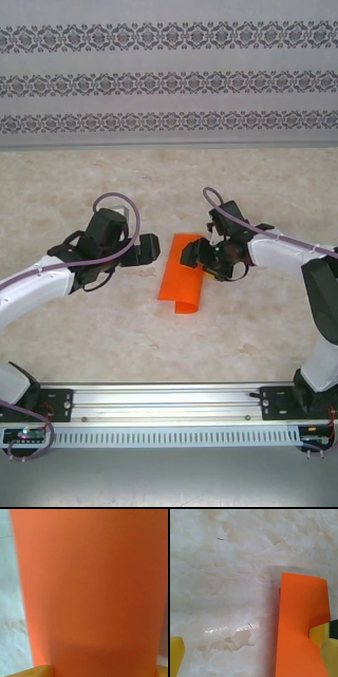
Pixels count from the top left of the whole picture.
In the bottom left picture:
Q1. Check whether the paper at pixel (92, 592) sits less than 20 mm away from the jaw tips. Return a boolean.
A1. false

